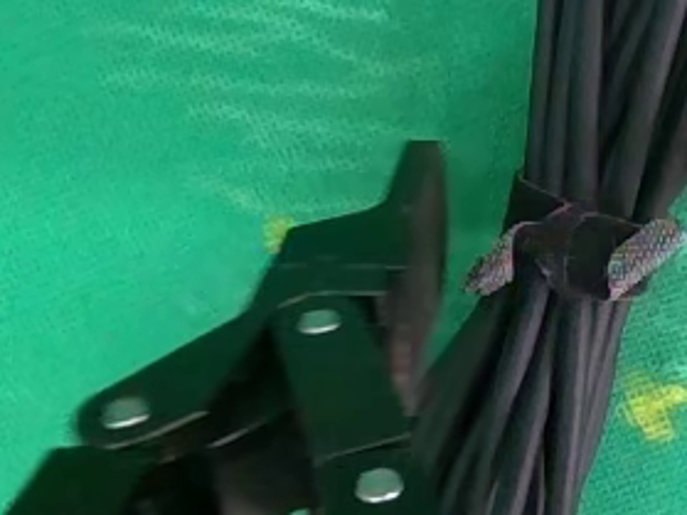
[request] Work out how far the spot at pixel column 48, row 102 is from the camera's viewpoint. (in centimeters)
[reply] That's 23 cm.
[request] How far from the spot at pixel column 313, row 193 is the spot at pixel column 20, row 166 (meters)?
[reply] They're about 0.06 m apart.
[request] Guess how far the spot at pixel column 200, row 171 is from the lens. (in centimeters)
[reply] Somewhere near 23 cm.
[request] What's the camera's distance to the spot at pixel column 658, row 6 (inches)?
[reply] Somewhere near 7 in.
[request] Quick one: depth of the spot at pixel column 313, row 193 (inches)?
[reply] Somewhere near 9 in.
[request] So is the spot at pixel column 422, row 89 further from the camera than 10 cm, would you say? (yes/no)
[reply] Yes
